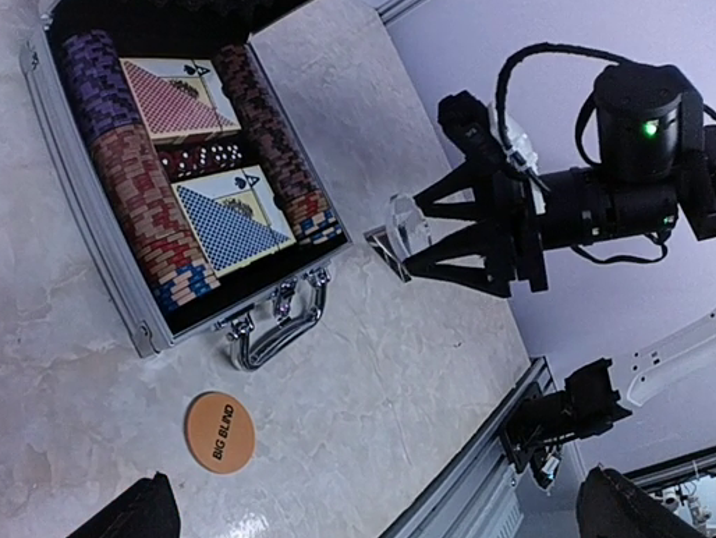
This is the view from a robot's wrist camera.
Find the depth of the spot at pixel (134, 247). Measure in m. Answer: 0.240 metres
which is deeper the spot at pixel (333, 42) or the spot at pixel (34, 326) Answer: the spot at pixel (333, 42)
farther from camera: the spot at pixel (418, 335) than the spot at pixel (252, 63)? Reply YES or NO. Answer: YES
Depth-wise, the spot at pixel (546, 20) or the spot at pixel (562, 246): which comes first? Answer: the spot at pixel (562, 246)
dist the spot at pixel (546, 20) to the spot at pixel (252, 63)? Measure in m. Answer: 0.646 metres
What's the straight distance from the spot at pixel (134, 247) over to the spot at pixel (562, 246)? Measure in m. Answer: 0.283 metres
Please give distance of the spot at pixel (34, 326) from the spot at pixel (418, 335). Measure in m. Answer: 0.373 metres
